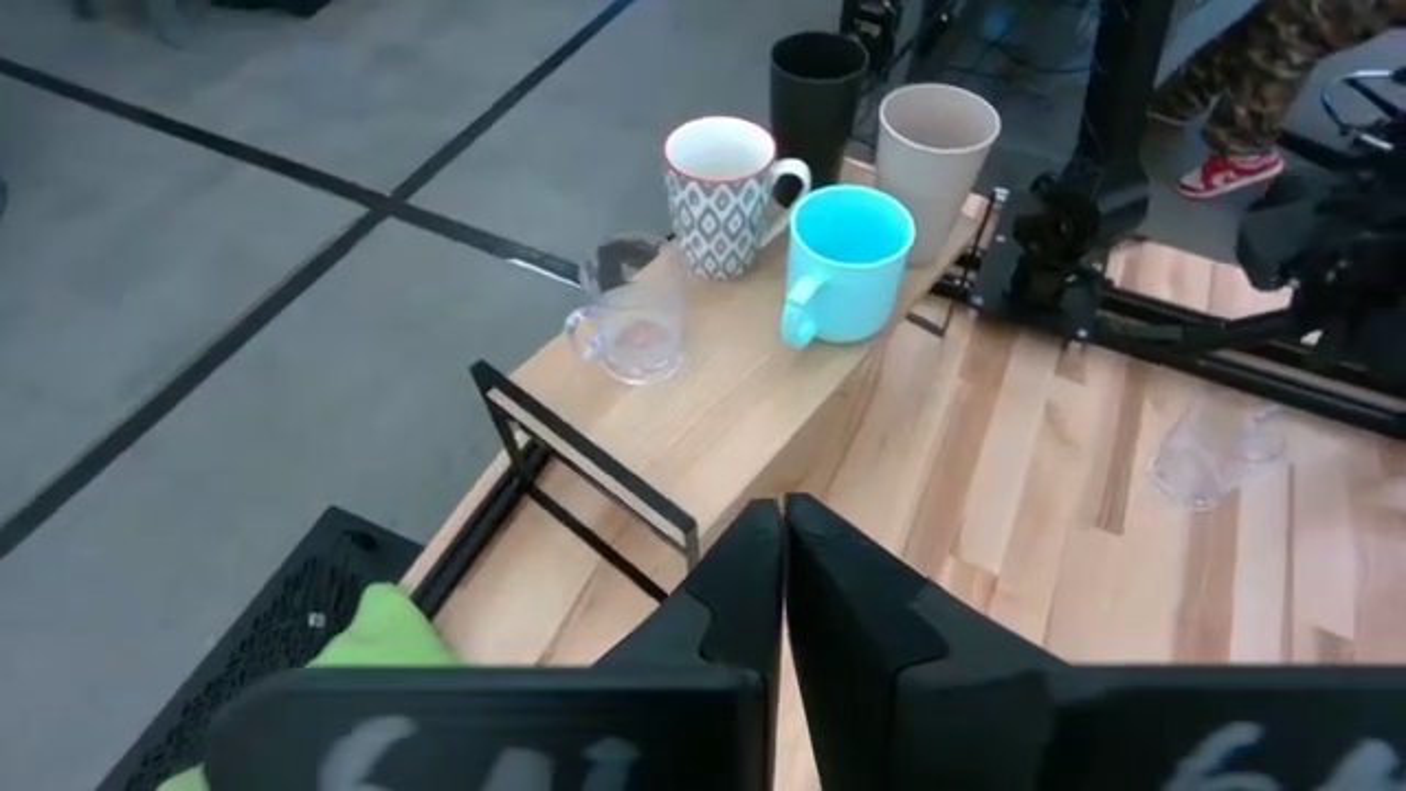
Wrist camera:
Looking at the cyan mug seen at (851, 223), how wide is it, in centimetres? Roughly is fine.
8 cm.
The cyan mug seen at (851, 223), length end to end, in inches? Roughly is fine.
4 in.
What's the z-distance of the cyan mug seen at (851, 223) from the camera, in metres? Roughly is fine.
0.53 m.
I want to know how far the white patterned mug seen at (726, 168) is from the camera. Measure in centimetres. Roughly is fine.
53 cm.
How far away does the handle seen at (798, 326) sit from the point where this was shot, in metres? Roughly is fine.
0.50 m.
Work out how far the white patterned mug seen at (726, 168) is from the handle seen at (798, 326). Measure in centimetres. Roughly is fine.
14 cm.
